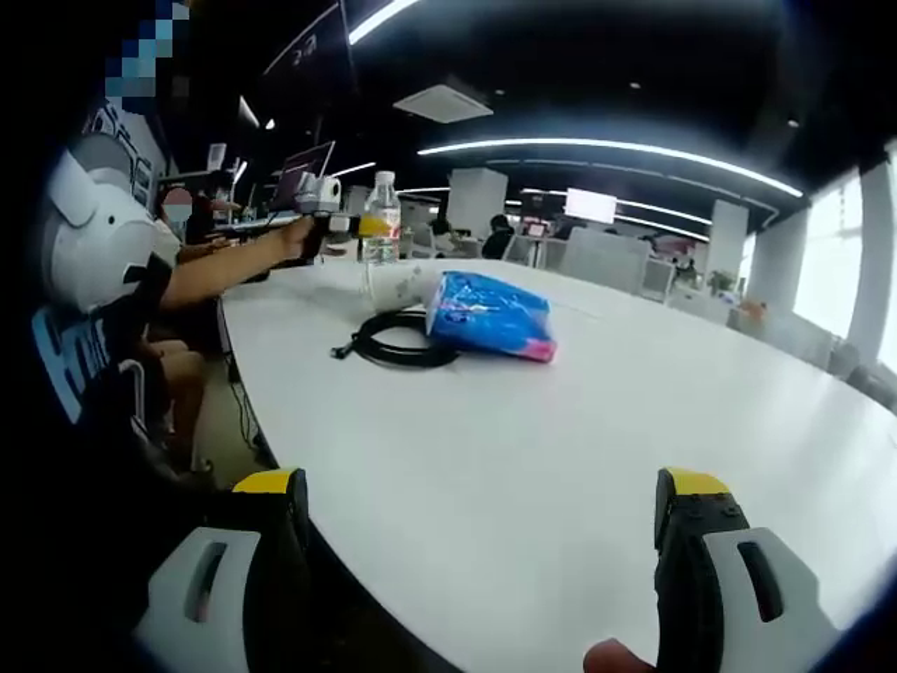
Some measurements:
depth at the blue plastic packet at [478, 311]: 303 mm.
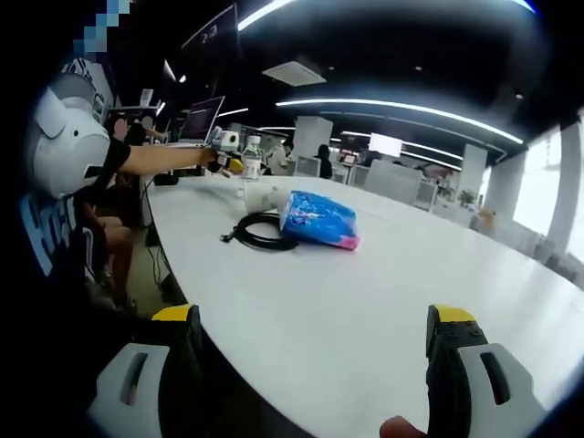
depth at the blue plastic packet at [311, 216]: 323 mm.
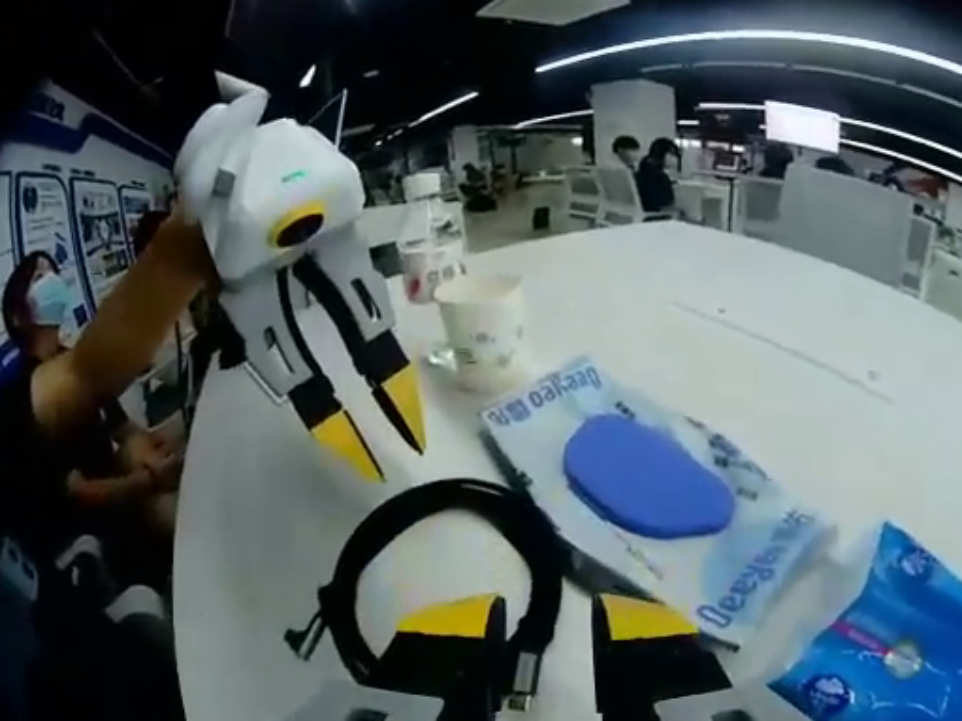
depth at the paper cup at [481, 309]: 316 mm.
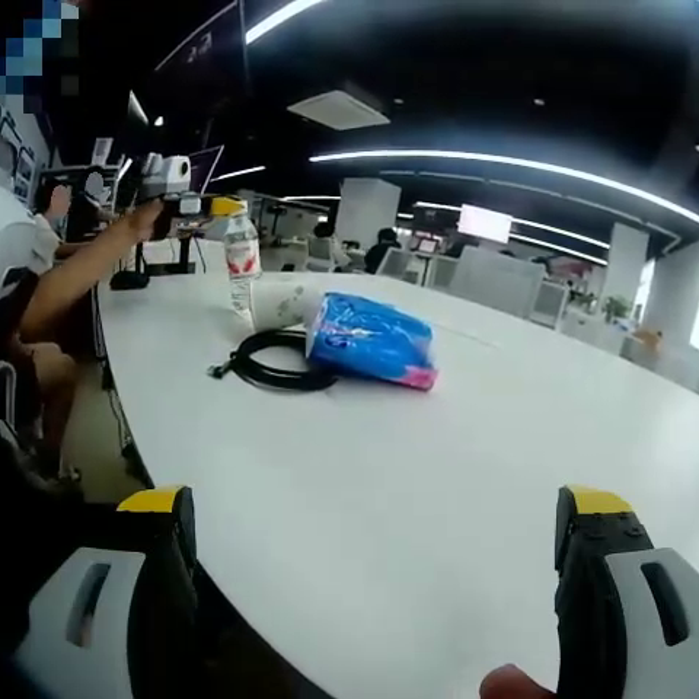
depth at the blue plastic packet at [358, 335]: 311 mm.
